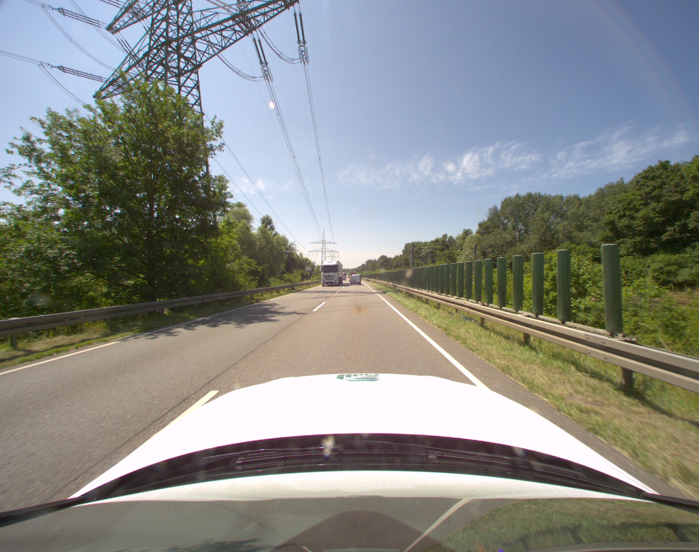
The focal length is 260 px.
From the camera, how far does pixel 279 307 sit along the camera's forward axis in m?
13.2

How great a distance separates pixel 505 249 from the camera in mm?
63159

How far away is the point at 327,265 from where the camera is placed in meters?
40.4

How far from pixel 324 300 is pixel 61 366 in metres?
12.6

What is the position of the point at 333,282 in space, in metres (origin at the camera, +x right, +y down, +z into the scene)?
(-3.27, 1.14, 40.20)

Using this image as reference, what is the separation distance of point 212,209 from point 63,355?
960 cm

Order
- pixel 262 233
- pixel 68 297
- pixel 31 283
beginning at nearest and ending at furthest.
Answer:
pixel 31 283 → pixel 68 297 → pixel 262 233

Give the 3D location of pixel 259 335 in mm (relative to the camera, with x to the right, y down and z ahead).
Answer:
(-2503, 1592, 6871)

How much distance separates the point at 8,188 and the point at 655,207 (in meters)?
49.0

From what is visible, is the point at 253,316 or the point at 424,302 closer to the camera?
the point at 253,316

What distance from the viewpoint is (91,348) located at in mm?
5738

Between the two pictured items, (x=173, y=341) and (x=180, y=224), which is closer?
(x=173, y=341)

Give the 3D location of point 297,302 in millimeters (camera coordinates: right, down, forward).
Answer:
(-3362, 1647, 15449)

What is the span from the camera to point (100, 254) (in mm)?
10115

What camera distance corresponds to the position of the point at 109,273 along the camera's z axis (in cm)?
1372

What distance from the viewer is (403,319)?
907cm

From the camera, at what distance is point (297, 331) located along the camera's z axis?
7.23 metres

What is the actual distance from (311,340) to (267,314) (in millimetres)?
4886

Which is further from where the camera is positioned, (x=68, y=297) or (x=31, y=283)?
(x=68, y=297)

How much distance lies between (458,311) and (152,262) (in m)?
13.4

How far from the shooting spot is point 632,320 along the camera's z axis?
242 inches

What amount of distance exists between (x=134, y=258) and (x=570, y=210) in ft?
247

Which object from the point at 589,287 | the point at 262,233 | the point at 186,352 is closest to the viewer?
the point at 186,352
